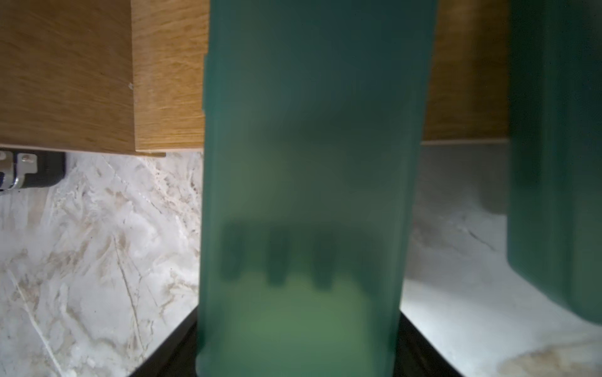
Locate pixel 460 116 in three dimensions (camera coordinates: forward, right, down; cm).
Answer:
(8.3, 6.4, -2.6)

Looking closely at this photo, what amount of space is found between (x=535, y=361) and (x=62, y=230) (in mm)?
349

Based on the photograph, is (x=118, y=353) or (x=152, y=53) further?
(x=118, y=353)

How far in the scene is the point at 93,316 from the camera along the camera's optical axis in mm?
193

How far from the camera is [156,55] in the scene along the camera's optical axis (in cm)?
12.6

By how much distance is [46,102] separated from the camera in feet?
0.319

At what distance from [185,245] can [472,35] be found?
191mm

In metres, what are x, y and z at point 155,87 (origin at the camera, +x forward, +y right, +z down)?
(0.127, -0.085, -0.056)

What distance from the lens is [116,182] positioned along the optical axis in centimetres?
17.5

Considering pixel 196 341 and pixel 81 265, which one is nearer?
pixel 196 341

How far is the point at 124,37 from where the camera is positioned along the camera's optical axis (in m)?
0.127

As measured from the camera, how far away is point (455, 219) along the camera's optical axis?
10.2 centimetres

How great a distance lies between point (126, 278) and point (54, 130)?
0.126 meters

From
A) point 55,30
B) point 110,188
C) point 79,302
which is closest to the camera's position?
point 55,30

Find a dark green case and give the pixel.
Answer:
(303, 163)

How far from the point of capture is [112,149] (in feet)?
0.404

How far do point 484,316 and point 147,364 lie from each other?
13.9 cm

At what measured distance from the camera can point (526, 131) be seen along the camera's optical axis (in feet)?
0.236
